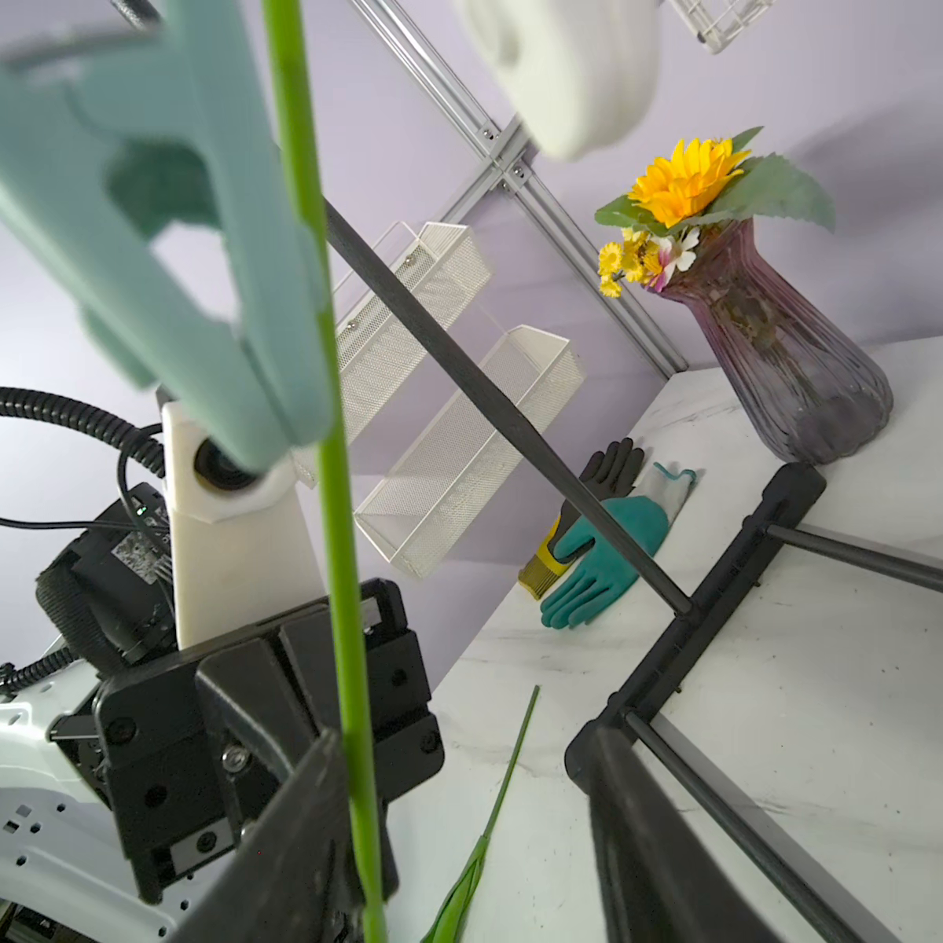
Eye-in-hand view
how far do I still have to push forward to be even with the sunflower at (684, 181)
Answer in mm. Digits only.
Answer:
327
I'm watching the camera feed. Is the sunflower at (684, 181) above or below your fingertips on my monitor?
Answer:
above
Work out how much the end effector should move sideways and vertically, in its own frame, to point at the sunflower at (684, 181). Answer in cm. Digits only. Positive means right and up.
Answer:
[+14.3, +8.5]
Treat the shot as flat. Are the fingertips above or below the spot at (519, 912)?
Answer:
above
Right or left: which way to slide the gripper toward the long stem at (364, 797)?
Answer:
left
